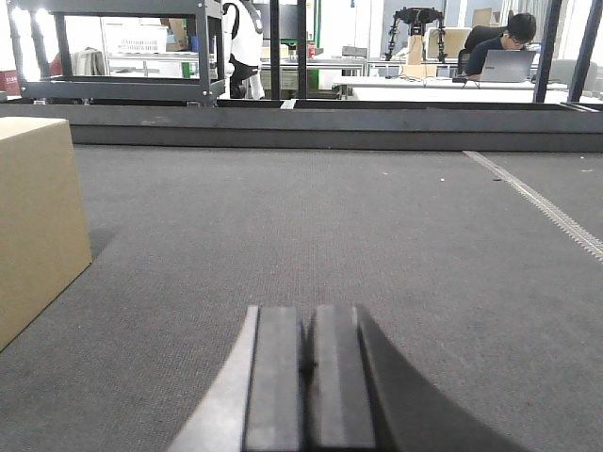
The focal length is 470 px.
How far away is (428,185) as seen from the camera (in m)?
0.754

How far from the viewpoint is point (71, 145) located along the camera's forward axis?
46.8 centimetres

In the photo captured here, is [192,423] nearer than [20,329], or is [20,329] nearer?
[192,423]

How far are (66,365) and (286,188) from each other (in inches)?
17.57

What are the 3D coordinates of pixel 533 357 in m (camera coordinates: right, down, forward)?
(0.176, 0.110, 0.355)

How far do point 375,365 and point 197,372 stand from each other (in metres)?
0.283

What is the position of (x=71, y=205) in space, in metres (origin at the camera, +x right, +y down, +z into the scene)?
(-0.226, -0.006, 0.464)

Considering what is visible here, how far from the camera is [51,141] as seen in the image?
0.431 meters

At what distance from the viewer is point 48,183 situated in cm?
42.6

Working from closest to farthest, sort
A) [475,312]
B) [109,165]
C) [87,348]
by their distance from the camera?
[87,348]
[475,312]
[109,165]

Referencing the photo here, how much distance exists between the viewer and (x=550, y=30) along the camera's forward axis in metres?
1.751

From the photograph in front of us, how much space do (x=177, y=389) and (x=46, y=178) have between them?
234 millimetres

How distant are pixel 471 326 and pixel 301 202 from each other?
32.9 centimetres

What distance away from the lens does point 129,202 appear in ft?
2.194

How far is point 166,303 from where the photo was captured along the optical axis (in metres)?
0.416

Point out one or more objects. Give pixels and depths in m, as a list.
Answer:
- rack (123, 89): 1.604 m

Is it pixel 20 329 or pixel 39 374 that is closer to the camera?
pixel 39 374

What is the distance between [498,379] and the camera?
13.04 inches
